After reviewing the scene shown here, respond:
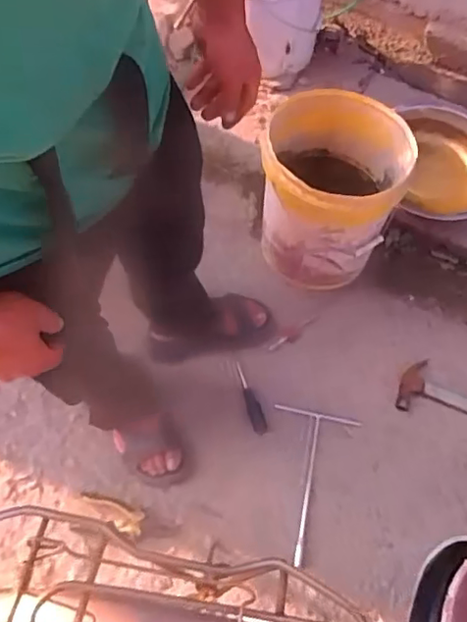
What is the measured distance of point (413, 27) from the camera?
1664 mm

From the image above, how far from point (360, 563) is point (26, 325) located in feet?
2.84

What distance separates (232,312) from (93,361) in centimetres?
33.7

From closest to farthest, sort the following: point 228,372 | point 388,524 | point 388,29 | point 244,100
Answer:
point 244,100 < point 388,524 < point 228,372 < point 388,29

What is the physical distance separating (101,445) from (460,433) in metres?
0.76

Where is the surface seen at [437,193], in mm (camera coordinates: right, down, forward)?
(564, -325, 1554)

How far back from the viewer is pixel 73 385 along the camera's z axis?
3.839 ft

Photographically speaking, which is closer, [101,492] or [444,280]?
[101,492]

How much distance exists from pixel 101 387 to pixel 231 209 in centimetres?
58.9

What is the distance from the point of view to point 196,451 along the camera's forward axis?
1.27 metres

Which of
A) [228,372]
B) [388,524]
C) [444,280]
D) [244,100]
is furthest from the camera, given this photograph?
[444,280]

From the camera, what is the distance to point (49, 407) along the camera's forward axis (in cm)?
128.4

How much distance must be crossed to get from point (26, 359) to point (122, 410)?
640 mm

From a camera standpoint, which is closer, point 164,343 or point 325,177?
point 164,343

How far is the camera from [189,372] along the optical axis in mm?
1323

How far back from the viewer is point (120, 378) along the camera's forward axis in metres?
1.24

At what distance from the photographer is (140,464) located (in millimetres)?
1211

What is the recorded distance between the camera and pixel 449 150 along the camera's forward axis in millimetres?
1570

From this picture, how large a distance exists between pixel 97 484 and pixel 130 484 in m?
0.06

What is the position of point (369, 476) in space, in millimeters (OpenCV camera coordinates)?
(286, 338, 1255)

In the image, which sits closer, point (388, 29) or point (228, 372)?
point (228, 372)

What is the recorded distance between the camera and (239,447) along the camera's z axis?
1.27 m

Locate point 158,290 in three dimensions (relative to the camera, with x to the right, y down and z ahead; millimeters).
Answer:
(-168, -50, 1339)
